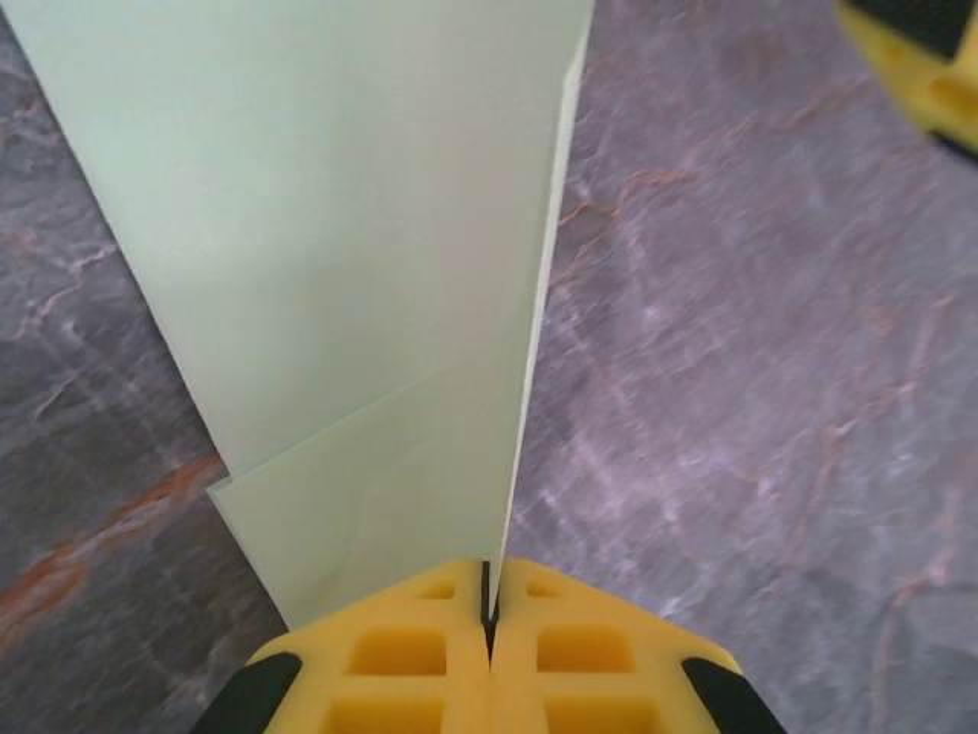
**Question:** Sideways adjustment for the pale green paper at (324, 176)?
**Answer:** 27 millimeters to the left

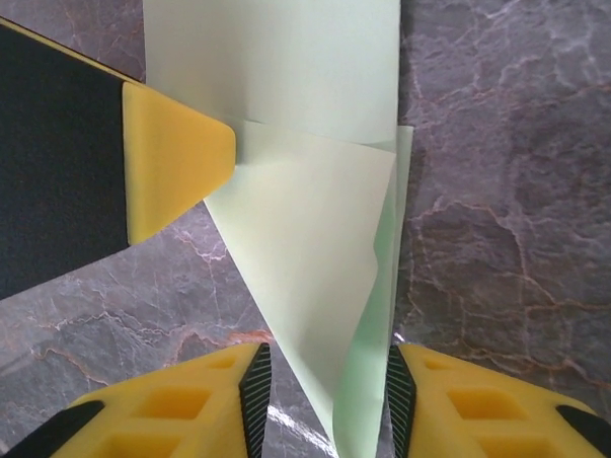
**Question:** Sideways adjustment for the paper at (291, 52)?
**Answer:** 10 millimeters to the left

